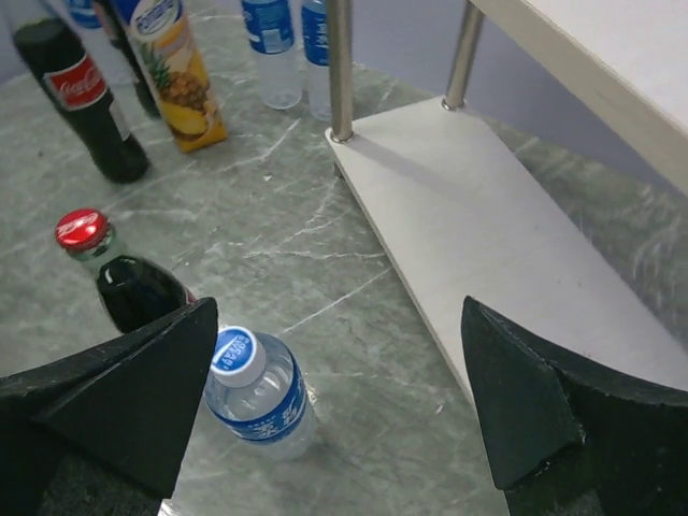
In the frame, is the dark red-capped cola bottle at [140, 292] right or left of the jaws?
left
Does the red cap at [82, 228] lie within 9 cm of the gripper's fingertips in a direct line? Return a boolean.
False
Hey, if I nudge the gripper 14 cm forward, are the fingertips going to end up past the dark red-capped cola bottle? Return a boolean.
True
